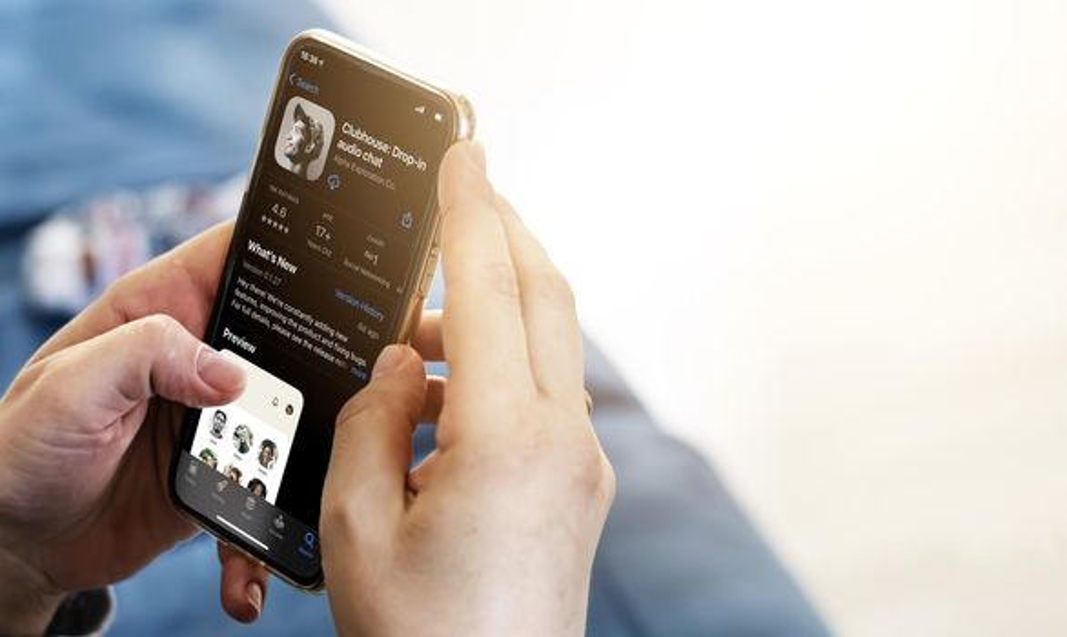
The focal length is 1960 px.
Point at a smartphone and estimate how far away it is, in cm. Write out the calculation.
Position in the image: (312, 288)
Endpoints: (241, 550), (377, 64)
Size in pixels = √((377 − 241)² + (550 − 64)²) = 505 px
Physical size ≈ 14.0 cm
Distance = focal length × physical size / size in pixels = 1960 × 14.0 / 505 = 54.3 cm
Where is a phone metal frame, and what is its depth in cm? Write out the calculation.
Position in the image: (414, 281)
Endpoints: (233, 548), (392, 62)
Size in pixels = √((392 − 233)² + (548 − 62)²) = 511 px
Physical size ≈ 13.7 cm
Distance = focal length × physical size / size in pixels = 1960 × 13.7 / 511 = 52.5 cm
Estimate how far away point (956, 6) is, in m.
0.674
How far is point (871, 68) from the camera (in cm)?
69.6
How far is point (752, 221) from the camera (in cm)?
72.4
